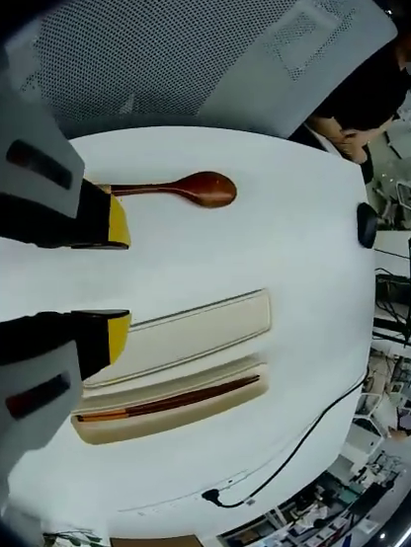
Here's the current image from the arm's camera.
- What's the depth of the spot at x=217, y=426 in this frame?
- approximately 23 cm
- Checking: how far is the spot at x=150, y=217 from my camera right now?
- approximately 19 cm
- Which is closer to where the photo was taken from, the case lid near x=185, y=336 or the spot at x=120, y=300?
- the spot at x=120, y=300
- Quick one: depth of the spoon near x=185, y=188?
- approximately 19 cm
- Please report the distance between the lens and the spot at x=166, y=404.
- approximately 19 cm
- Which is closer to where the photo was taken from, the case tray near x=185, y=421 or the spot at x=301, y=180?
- the case tray near x=185, y=421
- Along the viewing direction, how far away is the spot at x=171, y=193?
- approximately 19 cm
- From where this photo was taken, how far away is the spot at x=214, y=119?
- approximately 22 cm
